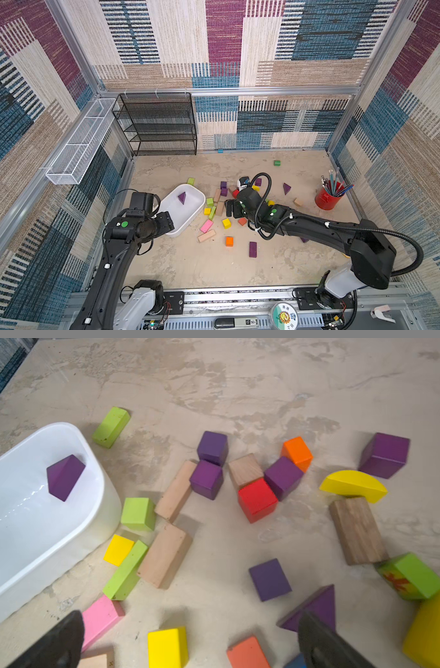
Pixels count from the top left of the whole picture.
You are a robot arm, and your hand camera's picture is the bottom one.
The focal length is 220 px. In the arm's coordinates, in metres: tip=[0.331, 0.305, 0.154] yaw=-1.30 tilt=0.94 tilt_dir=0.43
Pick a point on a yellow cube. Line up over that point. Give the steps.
Yellow cube: at (167, 650)
Going straight down, the gripper lands at: (223, 624)
Gap right in the picture ≈ -0.048 m
Gap up in the picture ≈ -0.020 m
Picture right, in the arm's axes = (cos(yaw), sin(yaw)) = (cos(-1.30), sin(-1.30)) = (0.267, -0.964)
Picture up, in the arm's axes = (-sin(yaw), cos(yaw)) = (0.964, 0.267)
Move = gap right · picture right + gap up · picture up = -0.048 · (0.267, -0.964) + (-0.020) · (0.964, 0.267) = (-0.032, 0.041) m
Goal = tip + move = (0.331, 0.305) + (-0.032, 0.041) = (0.299, 0.346) m
Distance to move = √((-0.032)² + 0.041²) = 0.052 m
Lined up before the move (within 0.02 m)? 0.052 ≥ 0.02, so no
